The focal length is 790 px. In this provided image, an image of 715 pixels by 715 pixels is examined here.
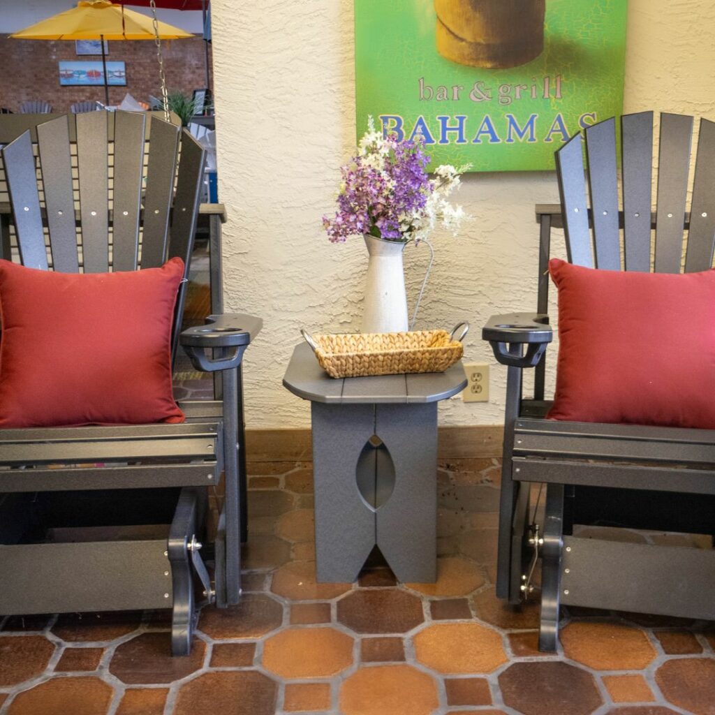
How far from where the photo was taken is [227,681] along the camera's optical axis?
5.01 ft

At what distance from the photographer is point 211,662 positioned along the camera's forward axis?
1.59 meters

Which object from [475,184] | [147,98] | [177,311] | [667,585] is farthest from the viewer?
[147,98]

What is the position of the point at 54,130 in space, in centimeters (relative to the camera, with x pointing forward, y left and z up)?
(202, 78, 58)

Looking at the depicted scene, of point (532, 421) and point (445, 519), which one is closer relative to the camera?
point (532, 421)

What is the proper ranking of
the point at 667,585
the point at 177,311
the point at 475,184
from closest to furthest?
the point at 667,585 → the point at 177,311 → the point at 475,184

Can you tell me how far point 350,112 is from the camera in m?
2.44

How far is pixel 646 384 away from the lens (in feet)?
5.64

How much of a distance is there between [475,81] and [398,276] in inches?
29.1

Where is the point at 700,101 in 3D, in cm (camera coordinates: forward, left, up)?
(243, -106, 79)

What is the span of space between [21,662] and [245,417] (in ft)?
3.92

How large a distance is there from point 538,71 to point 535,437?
1285mm

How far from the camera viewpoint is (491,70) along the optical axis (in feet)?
7.81

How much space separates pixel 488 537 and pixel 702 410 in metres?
0.69

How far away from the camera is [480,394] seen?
2.64m

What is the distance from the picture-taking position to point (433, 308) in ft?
8.47

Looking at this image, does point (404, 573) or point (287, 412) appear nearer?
point (404, 573)

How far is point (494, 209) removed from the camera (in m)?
2.52

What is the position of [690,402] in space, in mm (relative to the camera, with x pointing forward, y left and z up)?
(1707, -723, -98)

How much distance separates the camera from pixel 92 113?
2025 mm

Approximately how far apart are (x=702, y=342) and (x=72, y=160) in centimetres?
184

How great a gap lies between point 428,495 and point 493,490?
659mm
